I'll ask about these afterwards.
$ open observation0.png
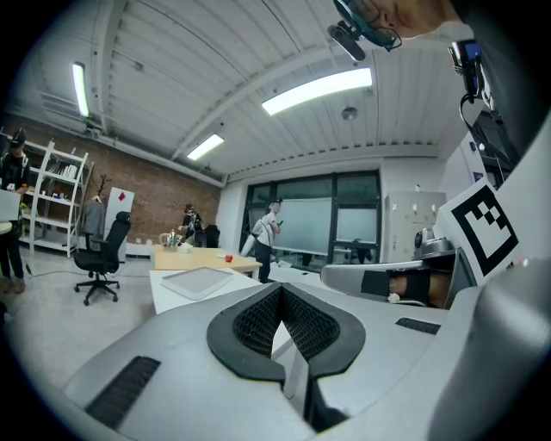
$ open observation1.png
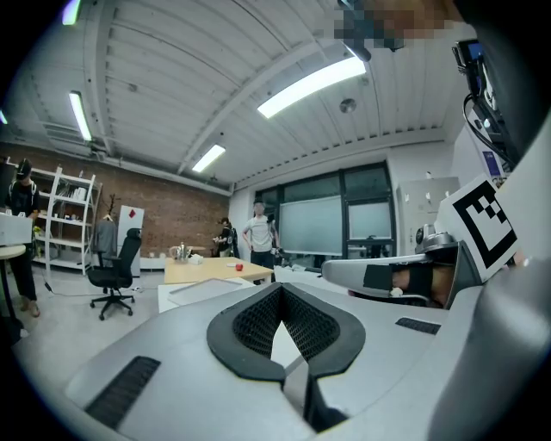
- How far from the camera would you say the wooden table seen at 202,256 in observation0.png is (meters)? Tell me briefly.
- Estimated at 1.28 meters.
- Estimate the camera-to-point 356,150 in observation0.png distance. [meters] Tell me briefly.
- That's 2.13 meters.
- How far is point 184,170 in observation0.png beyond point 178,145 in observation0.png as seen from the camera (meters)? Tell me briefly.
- 0.57 meters.
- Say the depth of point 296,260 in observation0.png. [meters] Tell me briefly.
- Point 296,260 in observation0.png sits about 2.93 meters away.
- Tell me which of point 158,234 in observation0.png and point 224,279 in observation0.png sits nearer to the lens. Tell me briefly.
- Point 224,279 in observation0.png.
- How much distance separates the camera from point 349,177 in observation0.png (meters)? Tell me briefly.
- Point 349,177 in observation0.png sits about 2.58 meters away.
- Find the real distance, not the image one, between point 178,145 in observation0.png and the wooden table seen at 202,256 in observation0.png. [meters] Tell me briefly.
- ~2.96 meters
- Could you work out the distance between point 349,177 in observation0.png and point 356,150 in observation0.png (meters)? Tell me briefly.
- I get 0.61 meters.
